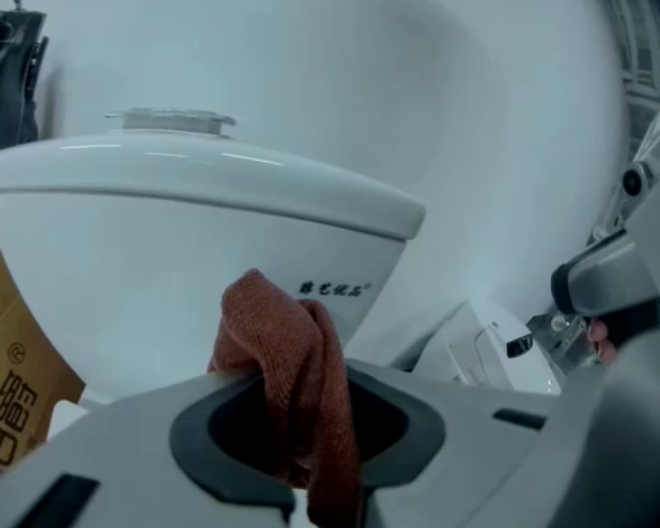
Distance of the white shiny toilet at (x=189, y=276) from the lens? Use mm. around 93 mm
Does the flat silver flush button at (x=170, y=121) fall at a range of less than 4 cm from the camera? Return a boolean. false
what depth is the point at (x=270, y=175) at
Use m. around 0.079 m
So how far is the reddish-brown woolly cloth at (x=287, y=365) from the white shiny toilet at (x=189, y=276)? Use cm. around 7.3 cm
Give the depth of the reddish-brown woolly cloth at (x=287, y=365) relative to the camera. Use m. around 0.074 m
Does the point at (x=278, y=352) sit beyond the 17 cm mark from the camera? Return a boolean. false
